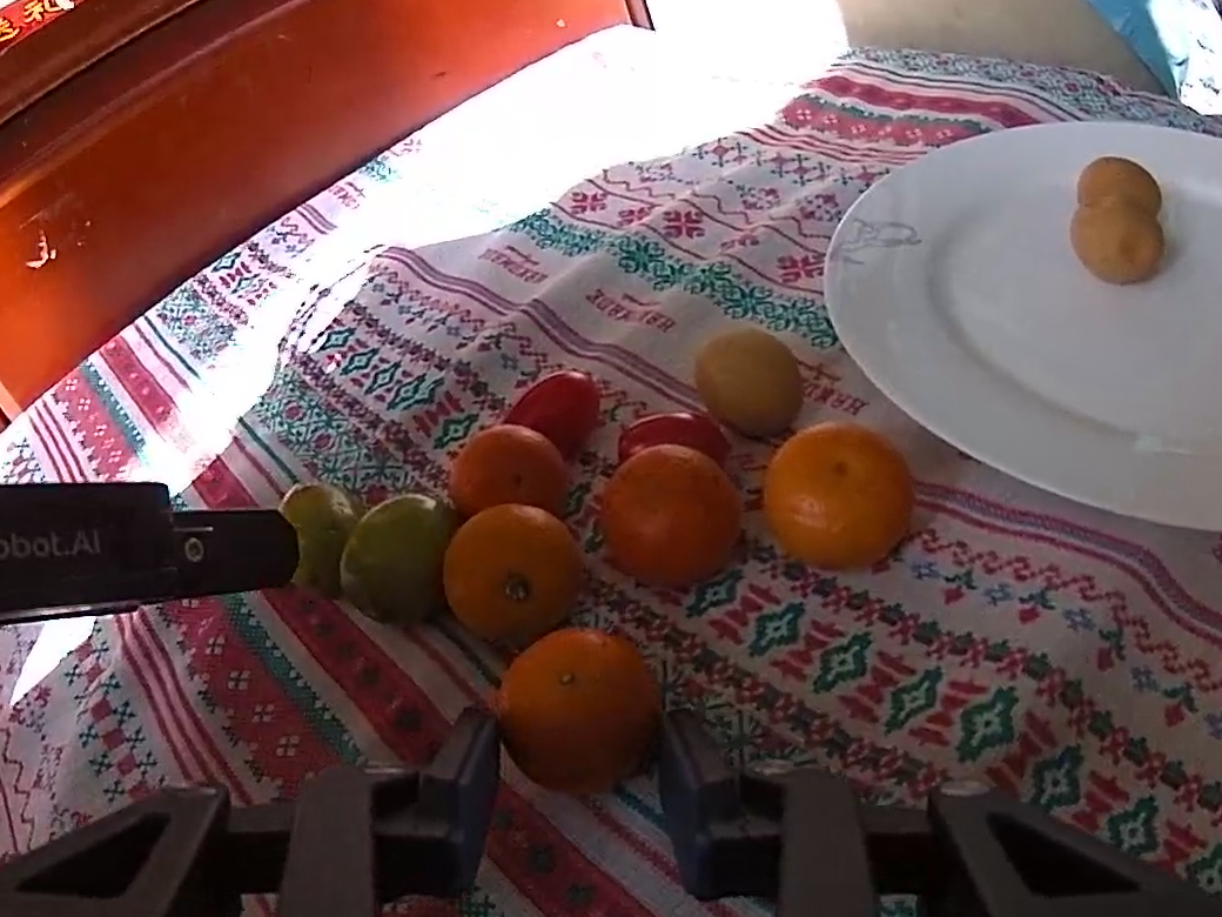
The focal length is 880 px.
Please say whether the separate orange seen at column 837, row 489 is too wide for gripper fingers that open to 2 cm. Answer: yes
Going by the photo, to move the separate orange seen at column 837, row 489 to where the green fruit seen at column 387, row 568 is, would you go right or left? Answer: left
